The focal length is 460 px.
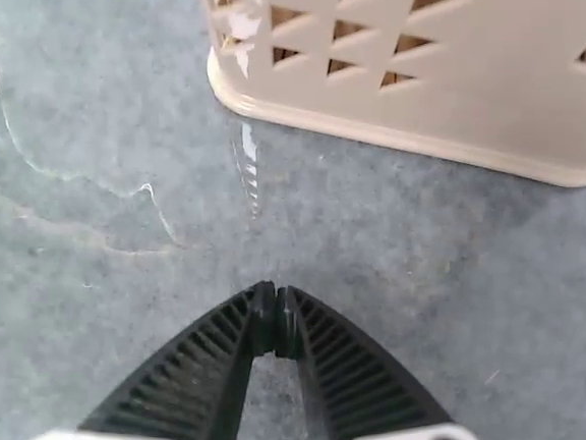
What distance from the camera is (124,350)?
139 millimetres

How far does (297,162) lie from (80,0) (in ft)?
0.323

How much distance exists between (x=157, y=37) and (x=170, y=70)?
1.4cm

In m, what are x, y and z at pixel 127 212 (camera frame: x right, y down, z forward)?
(-0.053, -0.002, 0.150)

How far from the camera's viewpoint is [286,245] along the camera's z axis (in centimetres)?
14.7

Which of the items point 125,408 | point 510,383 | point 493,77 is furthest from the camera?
point 510,383

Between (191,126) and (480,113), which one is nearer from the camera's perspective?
(480,113)

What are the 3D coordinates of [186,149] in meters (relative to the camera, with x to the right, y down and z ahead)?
(-0.035, -0.024, 0.155)

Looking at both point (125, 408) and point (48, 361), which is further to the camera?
point (48, 361)

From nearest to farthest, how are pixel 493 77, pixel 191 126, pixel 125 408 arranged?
1. pixel 125 408
2. pixel 493 77
3. pixel 191 126

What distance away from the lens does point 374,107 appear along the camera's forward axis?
0.453 feet

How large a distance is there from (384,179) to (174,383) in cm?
9.4

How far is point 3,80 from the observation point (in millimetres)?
160

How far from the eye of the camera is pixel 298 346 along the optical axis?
4.39 inches

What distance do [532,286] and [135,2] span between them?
16.8 centimetres

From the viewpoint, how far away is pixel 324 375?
0.311 feet

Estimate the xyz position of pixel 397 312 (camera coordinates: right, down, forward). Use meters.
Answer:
(0.033, 0.029, 0.142)

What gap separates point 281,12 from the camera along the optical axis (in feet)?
0.354

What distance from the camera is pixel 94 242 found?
147 millimetres

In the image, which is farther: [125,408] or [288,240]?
[288,240]

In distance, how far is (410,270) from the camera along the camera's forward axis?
0.477 ft

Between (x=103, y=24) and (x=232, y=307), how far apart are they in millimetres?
115

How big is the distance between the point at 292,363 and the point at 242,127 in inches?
3.09
